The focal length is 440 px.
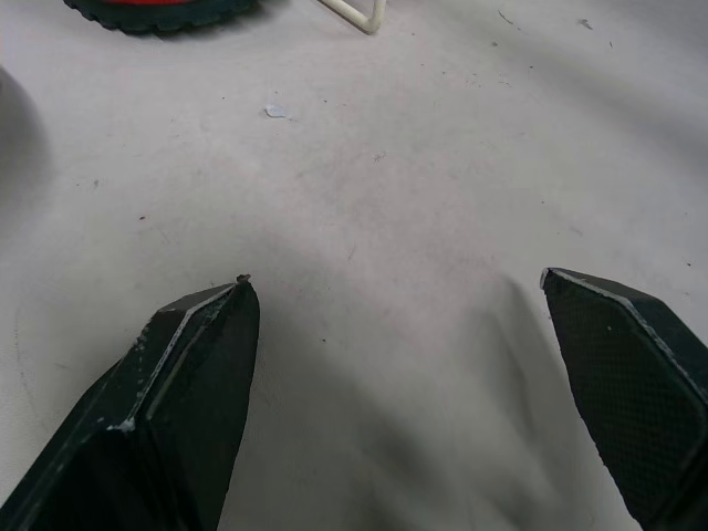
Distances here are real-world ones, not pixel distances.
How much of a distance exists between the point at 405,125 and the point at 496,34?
7.4 centimetres

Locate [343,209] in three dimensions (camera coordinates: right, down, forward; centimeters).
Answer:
(-0.4, -1.5, 12.3)

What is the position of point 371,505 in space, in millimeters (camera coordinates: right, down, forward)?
(3, 48, 85)

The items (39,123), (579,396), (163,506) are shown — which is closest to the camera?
(163,506)

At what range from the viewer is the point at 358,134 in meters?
0.141

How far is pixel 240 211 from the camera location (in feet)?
0.388

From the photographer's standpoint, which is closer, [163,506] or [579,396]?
[163,506]

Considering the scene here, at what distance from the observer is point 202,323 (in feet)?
0.233

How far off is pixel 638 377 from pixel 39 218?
13.5 cm

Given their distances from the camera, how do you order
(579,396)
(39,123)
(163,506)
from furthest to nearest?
(39,123) → (579,396) → (163,506)

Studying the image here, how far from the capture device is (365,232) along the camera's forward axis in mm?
120

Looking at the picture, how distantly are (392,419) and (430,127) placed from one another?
9.7cm

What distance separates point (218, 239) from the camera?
0.369ft

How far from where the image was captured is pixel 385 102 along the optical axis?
0.496ft

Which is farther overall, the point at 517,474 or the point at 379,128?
the point at 379,128

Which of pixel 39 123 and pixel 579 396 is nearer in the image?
pixel 579 396

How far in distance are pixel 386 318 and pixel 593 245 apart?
6.6cm

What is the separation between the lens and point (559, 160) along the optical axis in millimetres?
144

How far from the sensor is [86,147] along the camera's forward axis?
0.404ft

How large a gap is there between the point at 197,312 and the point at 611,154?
0.471 feet

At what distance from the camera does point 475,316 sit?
0.109m

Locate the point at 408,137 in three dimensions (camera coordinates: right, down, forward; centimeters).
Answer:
(1.7, -4.1, 14.2)

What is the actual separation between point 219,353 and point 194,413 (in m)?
0.012
